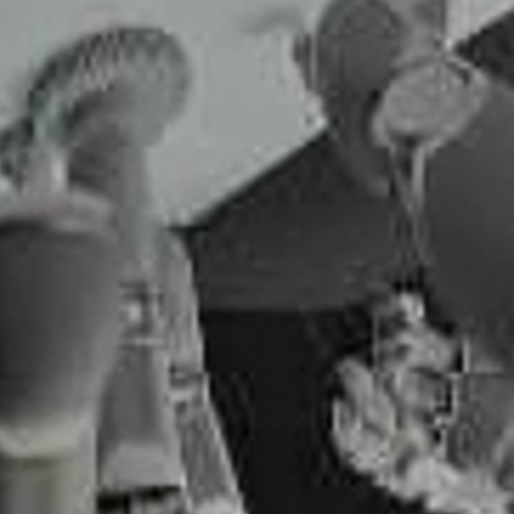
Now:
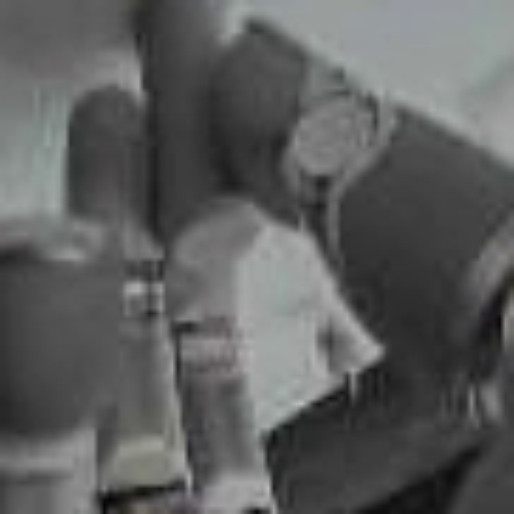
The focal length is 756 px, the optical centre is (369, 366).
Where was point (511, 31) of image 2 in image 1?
out of view
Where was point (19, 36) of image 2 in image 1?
out of view
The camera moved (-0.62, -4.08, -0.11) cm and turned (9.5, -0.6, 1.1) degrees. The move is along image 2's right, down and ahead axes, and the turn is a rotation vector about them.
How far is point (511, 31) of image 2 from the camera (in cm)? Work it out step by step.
Match in image 1: out of view, so can't triangulate
Depth ≈ 19.7 cm
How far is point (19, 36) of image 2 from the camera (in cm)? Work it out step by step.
Match in image 1: out of view, so can't triangulate
Depth ≈ 12.8 cm
